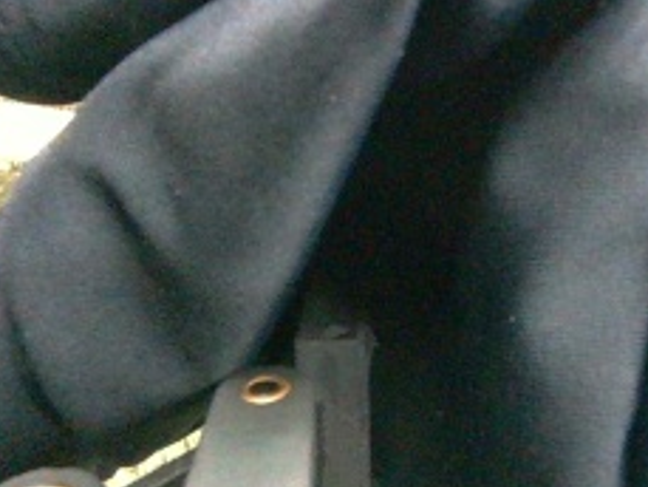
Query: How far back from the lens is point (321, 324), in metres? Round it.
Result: 0.08 metres.
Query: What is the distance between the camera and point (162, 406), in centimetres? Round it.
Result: It's roughly 8 centimetres from the lens.
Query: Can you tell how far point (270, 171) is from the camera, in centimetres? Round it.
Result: It's roughly 7 centimetres from the lens.
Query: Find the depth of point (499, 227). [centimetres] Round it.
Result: Looks like 6 centimetres.
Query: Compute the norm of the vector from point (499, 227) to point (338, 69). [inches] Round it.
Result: The distance is about 1 inch.
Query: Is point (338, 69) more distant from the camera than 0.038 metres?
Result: Yes
